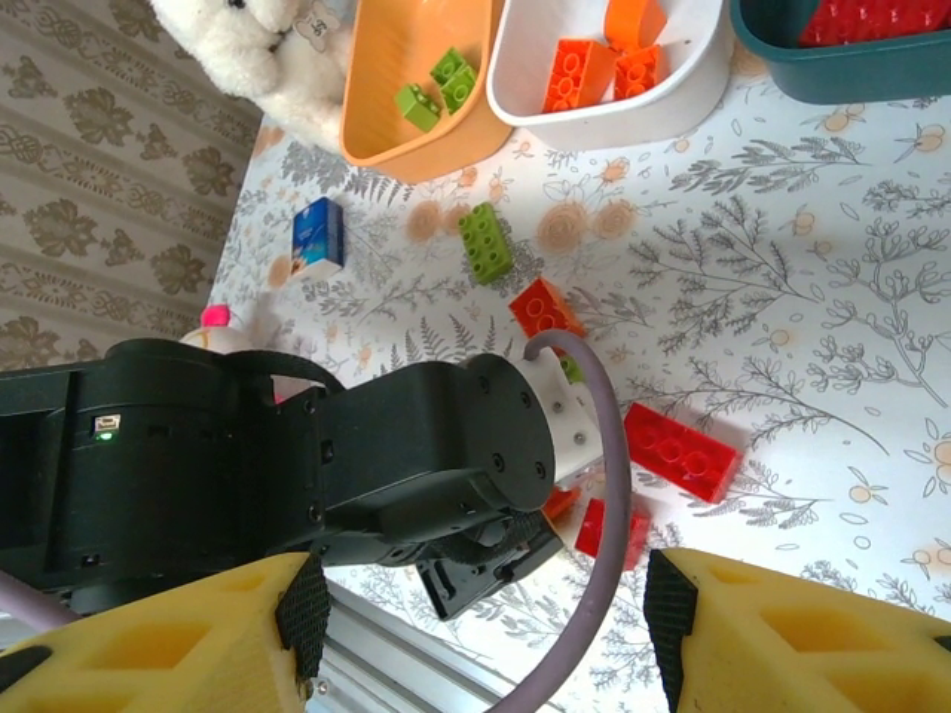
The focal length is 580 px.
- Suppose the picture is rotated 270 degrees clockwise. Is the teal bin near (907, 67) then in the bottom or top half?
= top
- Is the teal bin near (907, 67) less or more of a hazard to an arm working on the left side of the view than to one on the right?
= less
